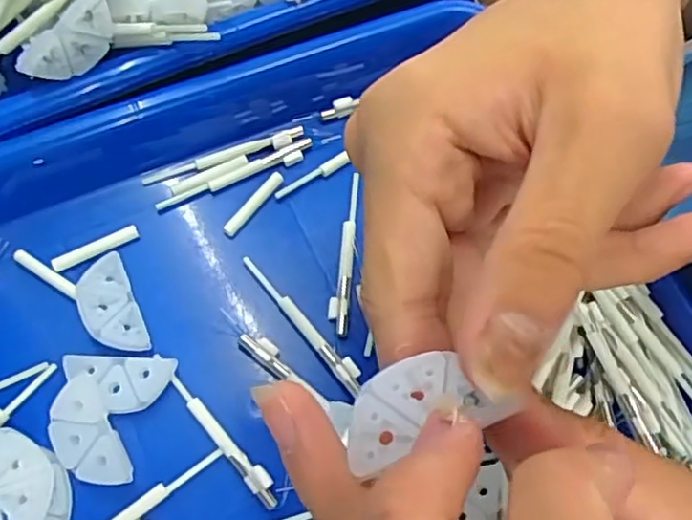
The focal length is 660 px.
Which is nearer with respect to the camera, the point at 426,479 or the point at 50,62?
the point at 426,479

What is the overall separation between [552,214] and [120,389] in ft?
0.556

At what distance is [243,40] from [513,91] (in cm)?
15.4

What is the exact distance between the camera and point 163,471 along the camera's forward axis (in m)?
0.233

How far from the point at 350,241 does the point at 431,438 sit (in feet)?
0.490

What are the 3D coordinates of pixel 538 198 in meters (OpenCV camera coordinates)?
(0.039, -0.013, 0.136)

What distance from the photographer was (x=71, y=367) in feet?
0.782

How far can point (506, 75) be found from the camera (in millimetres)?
150

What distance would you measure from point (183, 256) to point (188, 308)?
2.2cm

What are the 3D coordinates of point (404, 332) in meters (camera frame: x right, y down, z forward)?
(0.014, 0.017, 0.153)

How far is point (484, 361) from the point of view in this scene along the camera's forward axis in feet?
0.426

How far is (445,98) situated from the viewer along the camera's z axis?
0.490ft

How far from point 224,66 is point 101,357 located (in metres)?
0.123

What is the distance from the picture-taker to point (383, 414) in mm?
142

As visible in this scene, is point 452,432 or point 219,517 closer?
point 452,432

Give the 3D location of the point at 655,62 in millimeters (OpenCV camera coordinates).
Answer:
(69, -44, 147)

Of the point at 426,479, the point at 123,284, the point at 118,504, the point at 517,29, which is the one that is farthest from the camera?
the point at 123,284

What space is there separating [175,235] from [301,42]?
95 millimetres

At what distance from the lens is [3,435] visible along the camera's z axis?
22.0 cm

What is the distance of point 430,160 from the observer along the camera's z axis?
0.150 m

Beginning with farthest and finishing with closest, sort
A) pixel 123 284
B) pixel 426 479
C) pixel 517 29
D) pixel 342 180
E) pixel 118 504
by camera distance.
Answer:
pixel 342 180
pixel 123 284
pixel 118 504
pixel 517 29
pixel 426 479

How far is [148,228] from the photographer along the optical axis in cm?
26.5

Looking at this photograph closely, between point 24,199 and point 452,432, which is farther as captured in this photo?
point 24,199
